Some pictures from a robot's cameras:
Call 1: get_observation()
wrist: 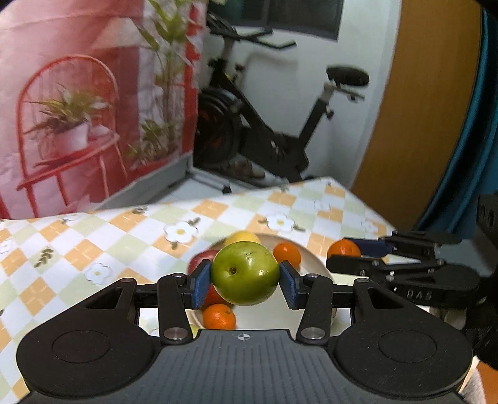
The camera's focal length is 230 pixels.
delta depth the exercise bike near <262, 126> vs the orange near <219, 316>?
29.6 inches
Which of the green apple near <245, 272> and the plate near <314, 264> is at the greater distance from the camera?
the plate
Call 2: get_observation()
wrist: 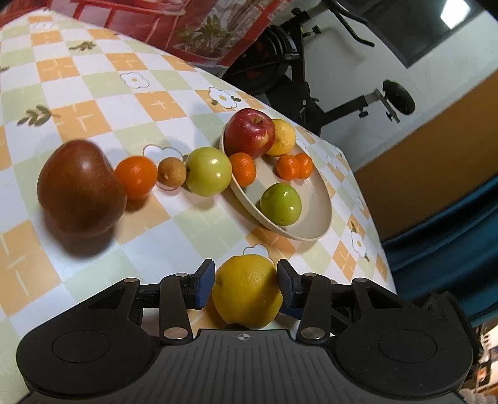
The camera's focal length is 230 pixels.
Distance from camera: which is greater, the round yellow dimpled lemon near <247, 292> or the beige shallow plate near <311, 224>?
the beige shallow plate
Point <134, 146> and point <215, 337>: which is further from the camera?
point <134, 146>
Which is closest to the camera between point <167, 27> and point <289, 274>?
point <289, 274>
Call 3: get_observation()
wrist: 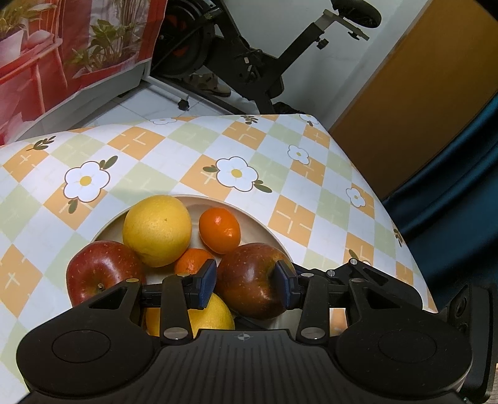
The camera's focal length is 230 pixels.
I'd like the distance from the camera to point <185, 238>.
6.6 inches
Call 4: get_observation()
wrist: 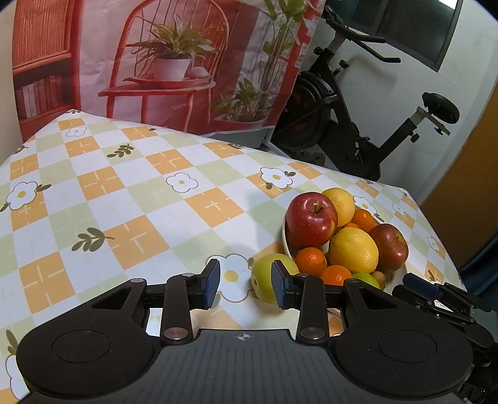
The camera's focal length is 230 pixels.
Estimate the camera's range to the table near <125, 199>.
10.0 inches
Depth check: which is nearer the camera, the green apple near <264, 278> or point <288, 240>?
the green apple near <264, 278>
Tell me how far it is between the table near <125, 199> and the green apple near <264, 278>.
7.4 inches
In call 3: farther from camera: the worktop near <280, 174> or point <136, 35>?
point <136, 35>
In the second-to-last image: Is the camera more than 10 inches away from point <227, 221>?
no
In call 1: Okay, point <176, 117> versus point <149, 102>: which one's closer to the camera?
point <149, 102>
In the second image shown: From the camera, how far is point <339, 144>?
52.9 inches
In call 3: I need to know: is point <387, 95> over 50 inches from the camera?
no
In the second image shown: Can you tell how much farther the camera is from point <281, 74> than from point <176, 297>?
40.5 inches
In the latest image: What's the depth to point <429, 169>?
39.6 inches
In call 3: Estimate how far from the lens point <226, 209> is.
8.7 inches
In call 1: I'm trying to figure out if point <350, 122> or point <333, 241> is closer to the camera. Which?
point <333, 241>
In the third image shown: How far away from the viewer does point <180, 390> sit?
1.6 inches
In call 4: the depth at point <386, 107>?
42.8 inches
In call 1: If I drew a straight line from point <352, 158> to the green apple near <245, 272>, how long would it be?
53.5 inches
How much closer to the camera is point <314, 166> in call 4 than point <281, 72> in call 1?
29.2 inches
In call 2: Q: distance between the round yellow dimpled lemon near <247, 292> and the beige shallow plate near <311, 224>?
7.7 inches
